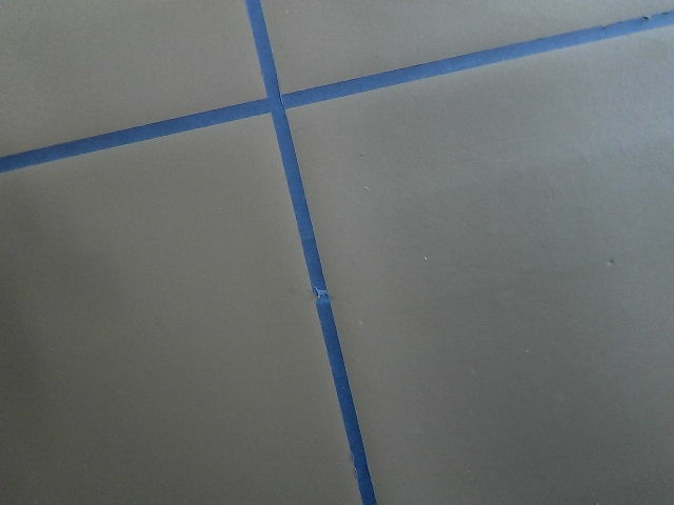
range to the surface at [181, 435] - 33.6 cm
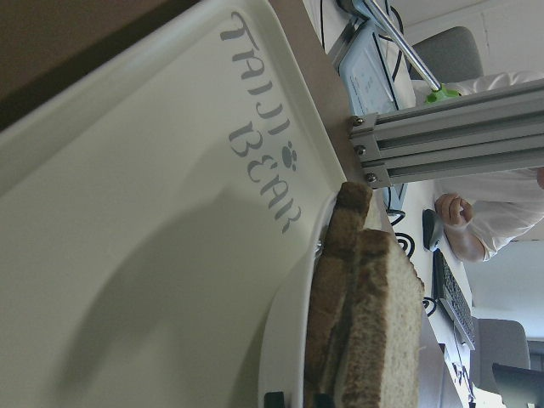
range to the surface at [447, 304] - 101.1 cm
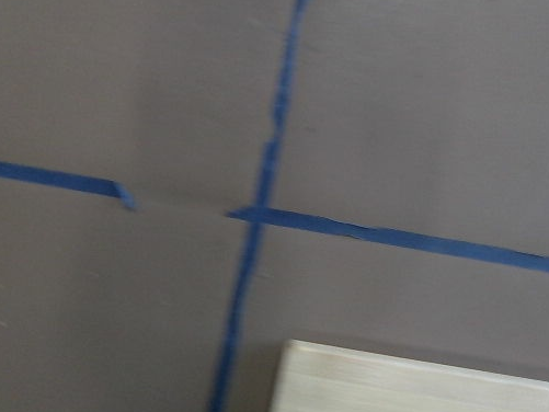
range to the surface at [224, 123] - 32.0 cm
